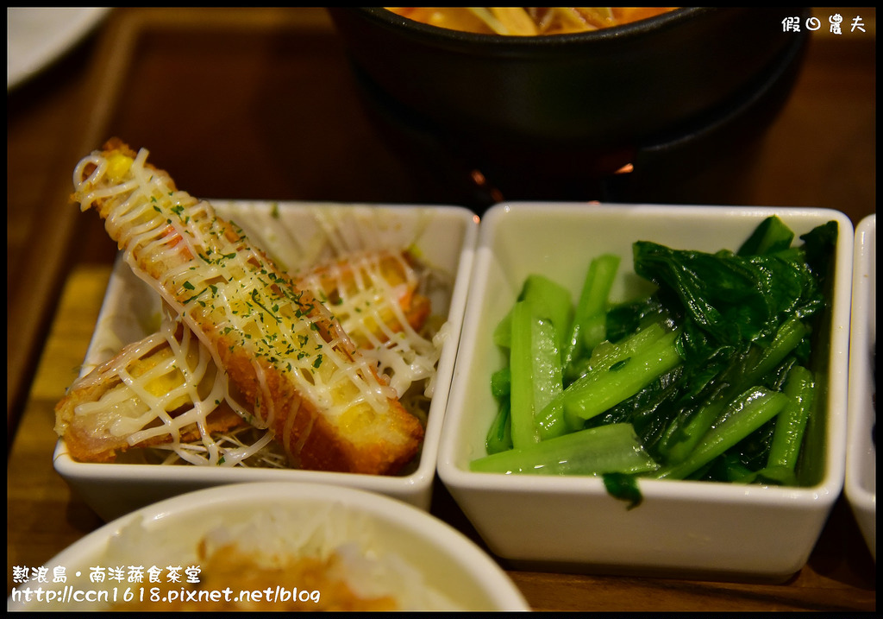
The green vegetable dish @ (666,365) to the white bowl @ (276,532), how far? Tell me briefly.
Looks like 9.8cm.

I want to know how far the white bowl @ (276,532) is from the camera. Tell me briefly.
Roughly 26.9cm from the viewpoint.

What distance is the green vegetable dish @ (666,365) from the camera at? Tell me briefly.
The green vegetable dish @ (666,365) sits about 29.7cm away.

